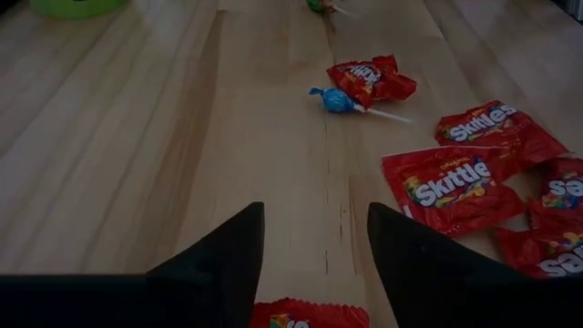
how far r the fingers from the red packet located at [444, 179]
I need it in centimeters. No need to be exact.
13 cm away.
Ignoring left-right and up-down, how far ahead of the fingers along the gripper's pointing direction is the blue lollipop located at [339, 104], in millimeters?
156 mm more.
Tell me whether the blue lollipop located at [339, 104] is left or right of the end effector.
I'm going with right.
